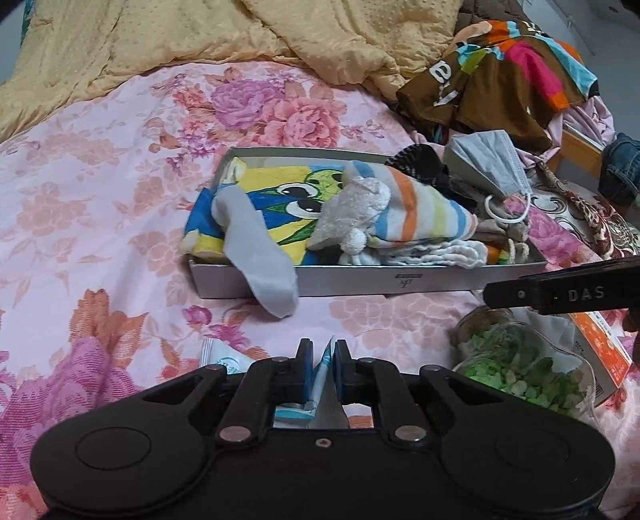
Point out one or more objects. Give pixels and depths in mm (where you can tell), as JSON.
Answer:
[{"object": "grey sock", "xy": [260, 256], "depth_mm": 196}, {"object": "bed", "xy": [100, 199], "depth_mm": 216}, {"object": "pink floral sheet", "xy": [100, 168], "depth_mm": 247}, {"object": "yellow quilt", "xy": [159, 36]}]

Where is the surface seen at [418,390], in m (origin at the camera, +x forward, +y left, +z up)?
(0.089, -0.031, -0.037)

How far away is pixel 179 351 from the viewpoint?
6.79 inches

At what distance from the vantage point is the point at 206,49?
0.402 m

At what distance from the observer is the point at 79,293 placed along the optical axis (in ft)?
0.475

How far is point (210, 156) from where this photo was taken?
367 millimetres

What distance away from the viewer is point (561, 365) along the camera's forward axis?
163 mm

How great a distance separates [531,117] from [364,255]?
478 mm

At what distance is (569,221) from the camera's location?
350 mm

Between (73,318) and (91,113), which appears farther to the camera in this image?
(91,113)

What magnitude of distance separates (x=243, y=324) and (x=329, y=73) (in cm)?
51.2

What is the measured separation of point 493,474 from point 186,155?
0.419 m

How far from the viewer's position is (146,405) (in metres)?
0.063

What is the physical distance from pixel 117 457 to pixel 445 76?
696 millimetres

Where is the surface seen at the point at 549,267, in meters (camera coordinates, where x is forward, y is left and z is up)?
(0.294, -0.278, 0.011)

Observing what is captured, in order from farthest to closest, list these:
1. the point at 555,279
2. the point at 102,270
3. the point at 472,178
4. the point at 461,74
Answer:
1. the point at 461,74
2. the point at 472,178
3. the point at 102,270
4. the point at 555,279

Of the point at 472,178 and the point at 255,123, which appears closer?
the point at 472,178

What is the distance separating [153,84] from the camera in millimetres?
365
